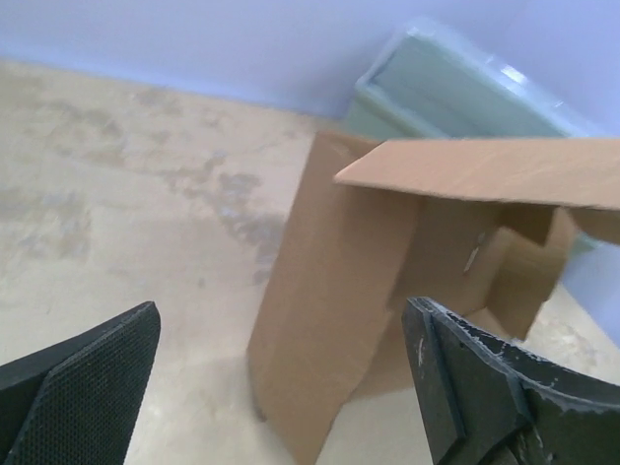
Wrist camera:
Tell me the distance between the camera and the spot at (x=9, y=77). -> 0.459 m
Along the viewing direction, how far away is the spot at (x=364, y=418)? -> 0.362 m
the depth at the spot at (x=485, y=59)? -> 0.638 m
Tell me the distance between the camera and the spot at (x=344, y=176). -> 0.210 m
